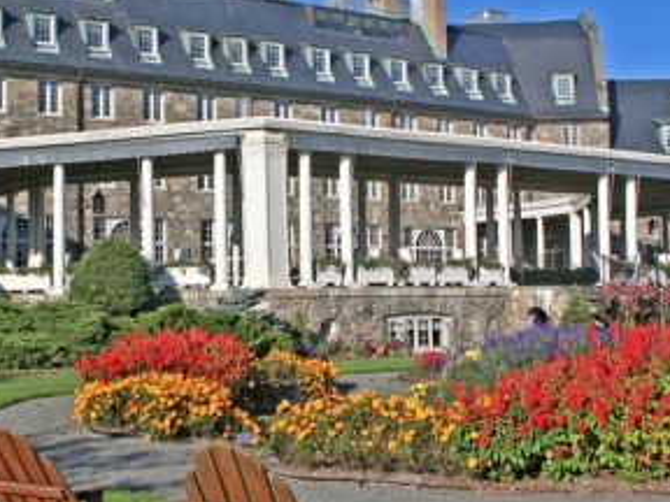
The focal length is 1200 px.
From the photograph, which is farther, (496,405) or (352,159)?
(352,159)

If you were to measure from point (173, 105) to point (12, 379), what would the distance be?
2732cm

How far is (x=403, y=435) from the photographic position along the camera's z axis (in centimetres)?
1073

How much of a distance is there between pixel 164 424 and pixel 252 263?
15561mm

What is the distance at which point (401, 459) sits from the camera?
10.8m

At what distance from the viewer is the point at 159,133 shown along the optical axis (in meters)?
29.6

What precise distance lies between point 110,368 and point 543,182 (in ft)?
94.4

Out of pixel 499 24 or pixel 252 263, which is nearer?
pixel 252 263

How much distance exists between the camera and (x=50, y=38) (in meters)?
44.3

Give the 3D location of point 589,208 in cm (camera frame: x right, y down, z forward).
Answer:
(945, -161, 4525)

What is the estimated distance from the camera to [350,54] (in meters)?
52.5

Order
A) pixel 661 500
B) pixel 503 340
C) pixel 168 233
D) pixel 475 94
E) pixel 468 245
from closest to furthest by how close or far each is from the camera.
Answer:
pixel 661 500 < pixel 503 340 < pixel 468 245 < pixel 168 233 < pixel 475 94

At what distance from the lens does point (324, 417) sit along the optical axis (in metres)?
11.2

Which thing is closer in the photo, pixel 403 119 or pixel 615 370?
pixel 615 370

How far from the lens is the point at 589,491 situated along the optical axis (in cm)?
1002

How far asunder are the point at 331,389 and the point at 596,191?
2637 centimetres

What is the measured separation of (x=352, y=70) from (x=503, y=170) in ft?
63.3

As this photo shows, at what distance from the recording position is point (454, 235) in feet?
178

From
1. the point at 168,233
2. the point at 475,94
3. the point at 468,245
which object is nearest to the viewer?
the point at 468,245

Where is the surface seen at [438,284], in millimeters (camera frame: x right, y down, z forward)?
(2692, 876, 31605)

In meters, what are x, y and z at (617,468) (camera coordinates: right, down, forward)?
(2.39, 1.84, 10.38)

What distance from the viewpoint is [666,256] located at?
4188 cm

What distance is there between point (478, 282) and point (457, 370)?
18479 millimetres
